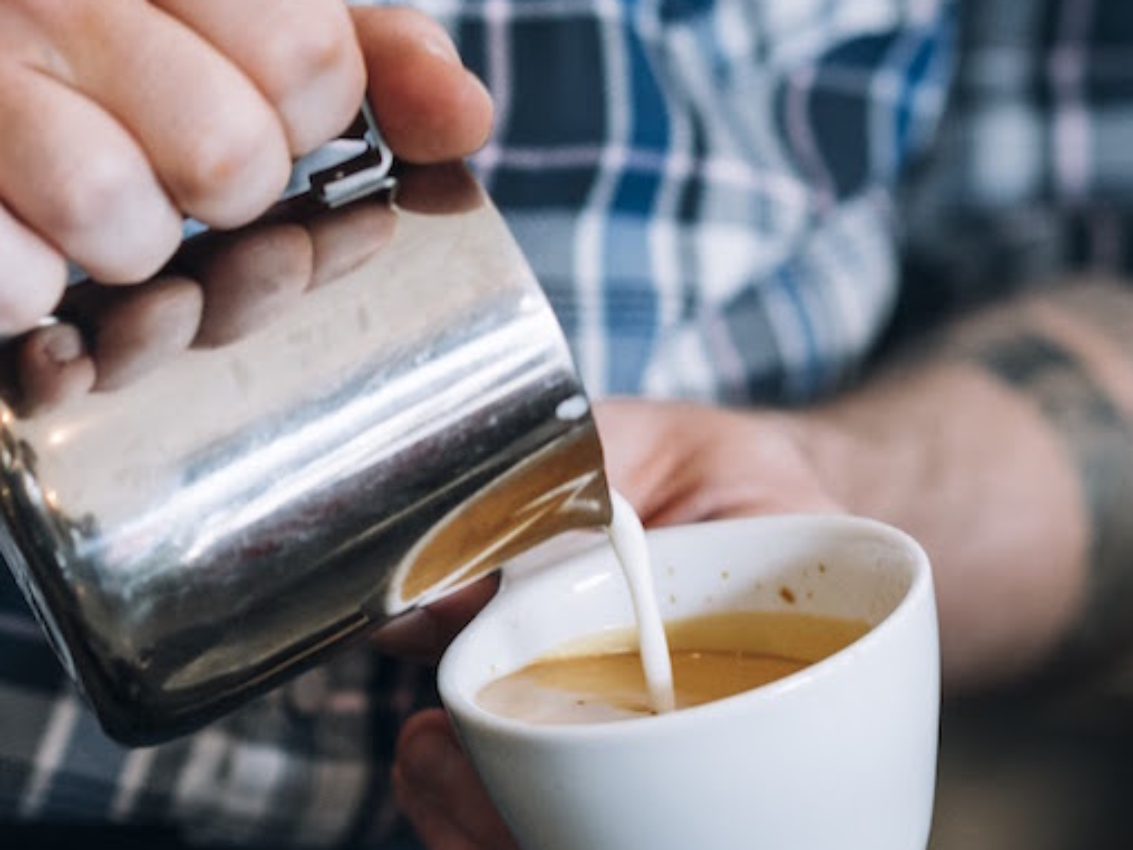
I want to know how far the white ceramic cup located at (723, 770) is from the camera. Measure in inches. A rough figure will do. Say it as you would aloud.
twenty-five inches
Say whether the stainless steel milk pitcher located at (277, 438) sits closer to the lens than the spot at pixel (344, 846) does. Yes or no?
yes
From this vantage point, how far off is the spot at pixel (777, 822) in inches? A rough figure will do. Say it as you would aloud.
twenty-five inches
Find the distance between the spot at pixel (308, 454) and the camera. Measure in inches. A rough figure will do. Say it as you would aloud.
twenty-five inches
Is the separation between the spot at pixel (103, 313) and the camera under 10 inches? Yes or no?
no
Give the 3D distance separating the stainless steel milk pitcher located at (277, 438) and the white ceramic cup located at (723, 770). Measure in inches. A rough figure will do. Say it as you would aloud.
four inches
